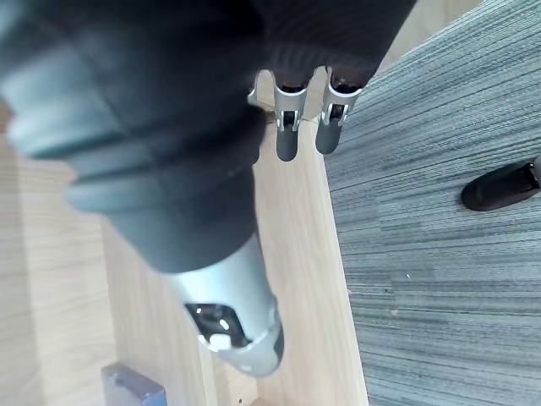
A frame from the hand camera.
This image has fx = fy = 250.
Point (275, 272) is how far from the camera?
30.5 inches.
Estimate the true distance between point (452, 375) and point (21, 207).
37.2 inches.
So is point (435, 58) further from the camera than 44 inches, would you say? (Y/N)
N.
